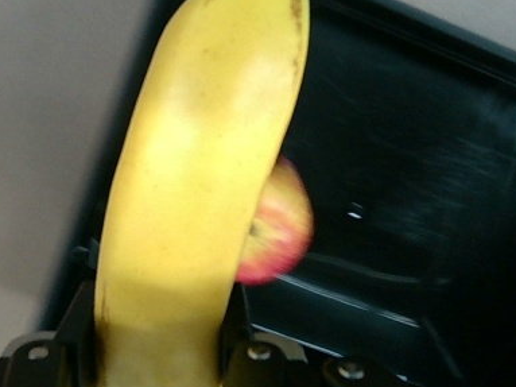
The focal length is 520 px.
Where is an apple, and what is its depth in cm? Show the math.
Location: (286, 232)
Edges: (264, 282), (300, 176)
Span in the image = √((300 - 264)² + (282 - 176)²) = 112 px
True span ≈ 6.1 cm
Depth = focal length · true span / span in the image = 520 · 6.1 / 112 = 28.3 cm
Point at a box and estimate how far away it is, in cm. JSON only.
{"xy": [460, 154], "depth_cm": 32.4}
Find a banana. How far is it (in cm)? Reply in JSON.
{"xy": [190, 194], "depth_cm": 12.2}
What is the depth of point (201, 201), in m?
0.123
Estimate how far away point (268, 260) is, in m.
0.278
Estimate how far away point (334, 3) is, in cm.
29.5
